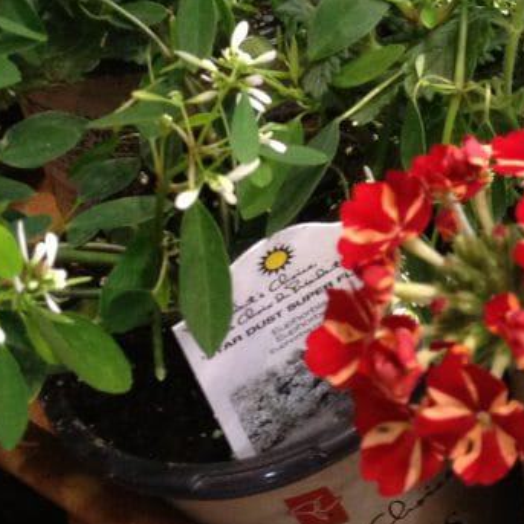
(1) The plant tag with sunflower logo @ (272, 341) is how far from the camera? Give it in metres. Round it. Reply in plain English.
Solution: The camera sees the plant tag with sunflower logo @ (272, 341) at a depth of 0.63 metres.
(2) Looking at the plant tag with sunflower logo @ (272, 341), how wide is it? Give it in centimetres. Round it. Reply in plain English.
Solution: The plant tag with sunflower logo @ (272, 341) measures 5 centimetres across.
